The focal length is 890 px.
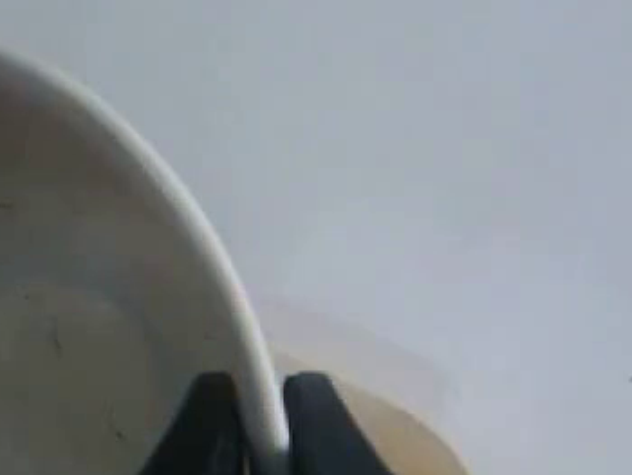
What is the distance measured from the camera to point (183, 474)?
0.089 metres

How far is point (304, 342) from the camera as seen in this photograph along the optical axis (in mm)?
433

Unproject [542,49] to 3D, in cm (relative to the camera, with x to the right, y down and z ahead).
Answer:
(8.7, -7.3, 34.8)

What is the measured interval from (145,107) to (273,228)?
3.41 inches

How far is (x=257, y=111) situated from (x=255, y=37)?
34 mm

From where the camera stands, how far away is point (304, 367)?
386 mm

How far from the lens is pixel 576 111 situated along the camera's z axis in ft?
1.152

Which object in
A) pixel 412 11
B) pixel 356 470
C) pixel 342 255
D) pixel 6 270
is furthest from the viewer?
pixel 342 255

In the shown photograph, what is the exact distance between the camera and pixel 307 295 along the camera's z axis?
0.424 m

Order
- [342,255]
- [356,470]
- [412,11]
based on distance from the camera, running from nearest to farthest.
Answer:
[356,470]
[412,11]
[342,255]

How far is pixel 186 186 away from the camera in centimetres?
43.0

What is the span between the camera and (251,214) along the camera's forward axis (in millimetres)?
422

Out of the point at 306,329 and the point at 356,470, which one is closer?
the point at 356,470

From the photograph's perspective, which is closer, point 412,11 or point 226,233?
point 412,11

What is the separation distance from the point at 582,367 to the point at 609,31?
0.138 metres

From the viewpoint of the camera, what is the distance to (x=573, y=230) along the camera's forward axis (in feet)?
1.200

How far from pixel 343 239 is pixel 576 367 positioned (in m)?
0.112

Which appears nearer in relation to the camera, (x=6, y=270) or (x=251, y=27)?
(x=6, y=270)

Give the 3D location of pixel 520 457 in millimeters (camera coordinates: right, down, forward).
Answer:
(90, 97, 409)

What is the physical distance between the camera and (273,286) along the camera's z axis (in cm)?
43.0

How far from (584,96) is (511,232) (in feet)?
0.205

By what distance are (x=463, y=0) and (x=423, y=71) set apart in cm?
3.2

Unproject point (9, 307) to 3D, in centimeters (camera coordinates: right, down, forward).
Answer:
(-5.6, 1.3, 16.0)
